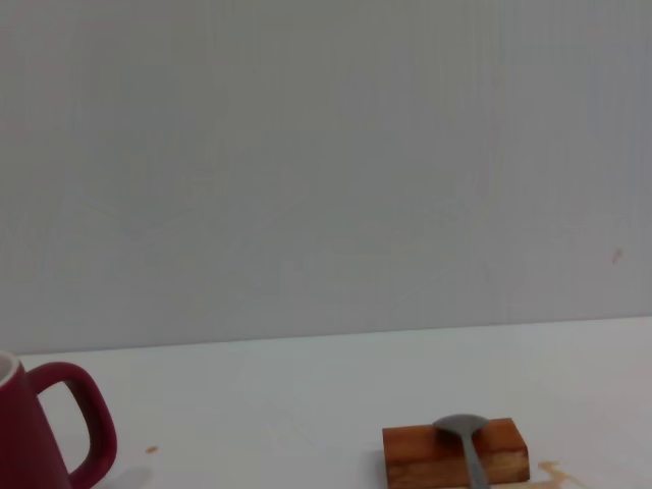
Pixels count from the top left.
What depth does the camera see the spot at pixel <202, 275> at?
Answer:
Its depth is about 463 millimeters.
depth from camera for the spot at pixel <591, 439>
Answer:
Around 296 millimeters.
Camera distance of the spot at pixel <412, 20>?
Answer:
Roughly 394 millimeters from the viewpoint.
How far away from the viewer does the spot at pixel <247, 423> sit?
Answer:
348 millimeters.
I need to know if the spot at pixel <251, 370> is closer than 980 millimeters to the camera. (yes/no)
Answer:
yes
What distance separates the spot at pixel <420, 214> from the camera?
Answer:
Estimated at 436 millimeters.
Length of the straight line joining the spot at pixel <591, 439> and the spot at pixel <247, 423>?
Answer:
Close to 179 millimeters.
